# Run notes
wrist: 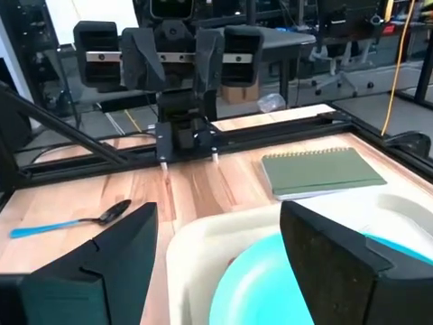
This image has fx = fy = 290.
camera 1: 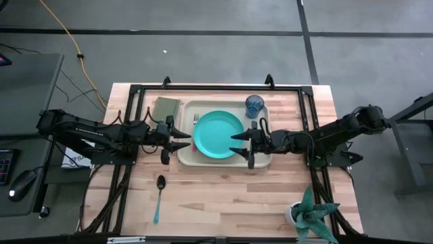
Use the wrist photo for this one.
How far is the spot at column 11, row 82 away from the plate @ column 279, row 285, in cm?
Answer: 337
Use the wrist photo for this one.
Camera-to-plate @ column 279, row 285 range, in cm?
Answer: 33
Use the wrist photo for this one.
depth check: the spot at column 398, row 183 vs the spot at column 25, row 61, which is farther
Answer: spot at column 25, row 61
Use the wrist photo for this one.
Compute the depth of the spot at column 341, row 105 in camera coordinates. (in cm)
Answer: 313
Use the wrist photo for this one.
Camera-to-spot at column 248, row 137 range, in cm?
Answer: 65
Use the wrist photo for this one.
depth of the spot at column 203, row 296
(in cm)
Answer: 33
